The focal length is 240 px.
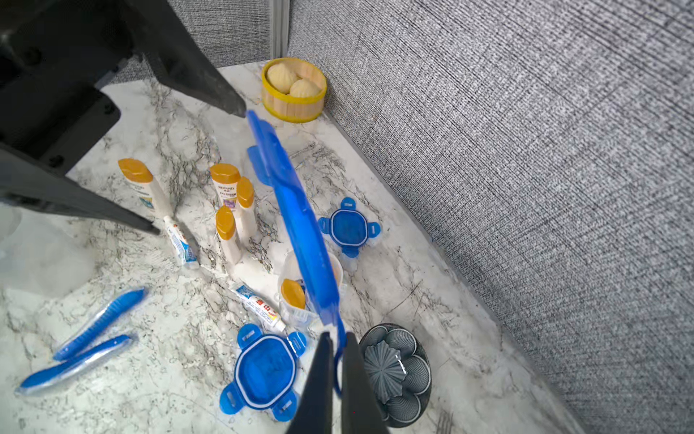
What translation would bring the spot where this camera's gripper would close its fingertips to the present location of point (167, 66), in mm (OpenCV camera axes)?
(-95, -125, 39)

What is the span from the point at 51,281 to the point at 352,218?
482 mm

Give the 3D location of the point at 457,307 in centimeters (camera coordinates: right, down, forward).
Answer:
(23.3, 17.7, 47.5)

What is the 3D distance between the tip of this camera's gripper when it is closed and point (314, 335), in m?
0.33

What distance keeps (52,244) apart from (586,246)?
2.523 ft

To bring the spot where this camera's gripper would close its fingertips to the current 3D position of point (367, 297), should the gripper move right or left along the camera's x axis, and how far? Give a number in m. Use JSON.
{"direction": "right", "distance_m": 0.053}

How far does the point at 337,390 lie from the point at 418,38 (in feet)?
1.65

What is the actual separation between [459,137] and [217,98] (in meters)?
0.39

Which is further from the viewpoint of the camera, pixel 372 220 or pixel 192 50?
pixel 372 220

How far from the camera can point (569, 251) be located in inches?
13.24

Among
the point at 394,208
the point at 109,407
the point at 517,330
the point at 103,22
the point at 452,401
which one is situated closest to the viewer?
the point at 103,22

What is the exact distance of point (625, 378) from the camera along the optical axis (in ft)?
1.06

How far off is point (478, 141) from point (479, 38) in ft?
0.45

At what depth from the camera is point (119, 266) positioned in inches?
14.93

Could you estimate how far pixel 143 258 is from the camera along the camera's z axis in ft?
1.29

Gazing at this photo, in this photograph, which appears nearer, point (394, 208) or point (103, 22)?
point (103, 22)

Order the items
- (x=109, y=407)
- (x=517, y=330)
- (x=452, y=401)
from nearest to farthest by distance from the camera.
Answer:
(x=109, y=407)
(x=452, y=401)
(x=517, y=330)

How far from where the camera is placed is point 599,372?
347 millimetres

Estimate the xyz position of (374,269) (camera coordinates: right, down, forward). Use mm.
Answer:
(71, 108, 476)

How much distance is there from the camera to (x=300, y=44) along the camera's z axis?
723 millimetres

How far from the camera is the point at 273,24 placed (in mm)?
729

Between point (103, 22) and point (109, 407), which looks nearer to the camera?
point (103, 22)

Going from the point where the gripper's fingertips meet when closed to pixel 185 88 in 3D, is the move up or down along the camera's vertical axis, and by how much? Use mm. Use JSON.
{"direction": "up", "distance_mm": 118}

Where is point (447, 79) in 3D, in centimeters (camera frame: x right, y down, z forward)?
(18.5, -20.6, 41.1)

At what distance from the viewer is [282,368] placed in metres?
0.36

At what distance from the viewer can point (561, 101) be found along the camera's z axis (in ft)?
0.98

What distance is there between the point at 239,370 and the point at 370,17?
0.64 m
